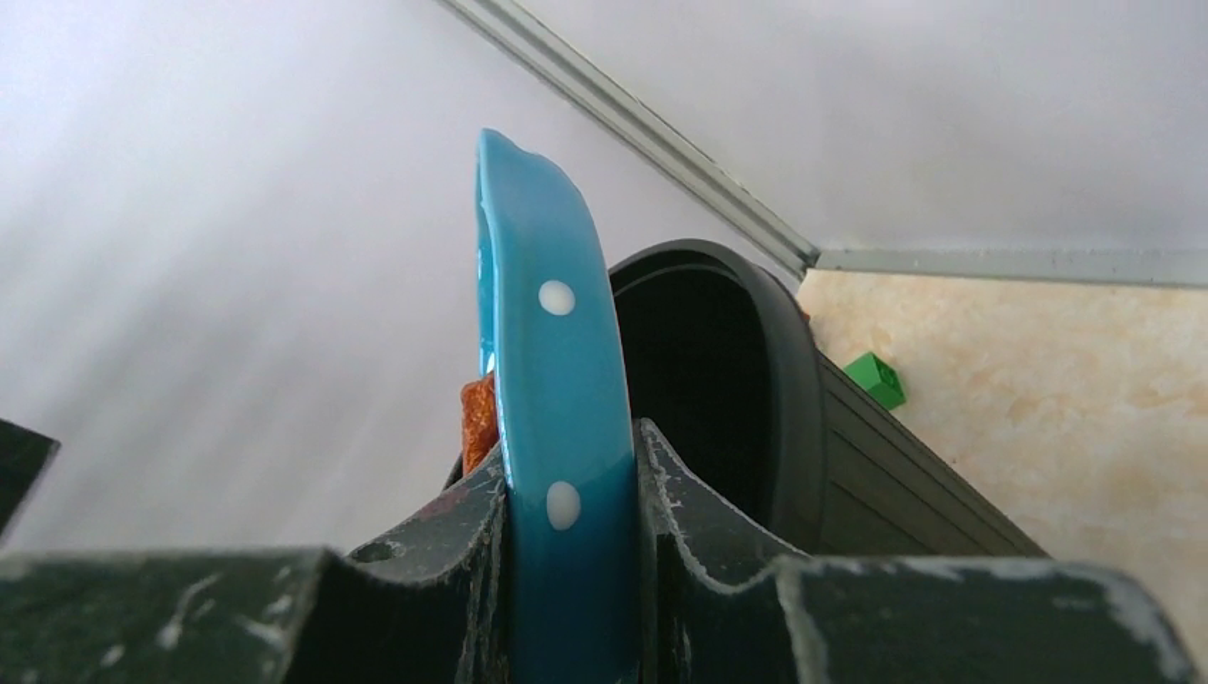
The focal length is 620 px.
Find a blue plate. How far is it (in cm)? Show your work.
Position in the image: (547, 314)
Edge pixels: (499, 412), (627, 398)
Size in pixels = sqrt((627 - 499)**2 + (412 - 398)**2) = 129 px
Real size ~ 2.3 cm
Depth = focal length * real size / size in pixels = 620 * 2.3 / 129 = 11.1 cm
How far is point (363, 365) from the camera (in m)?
0.527
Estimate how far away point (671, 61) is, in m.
0.480
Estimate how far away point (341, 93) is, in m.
0.497
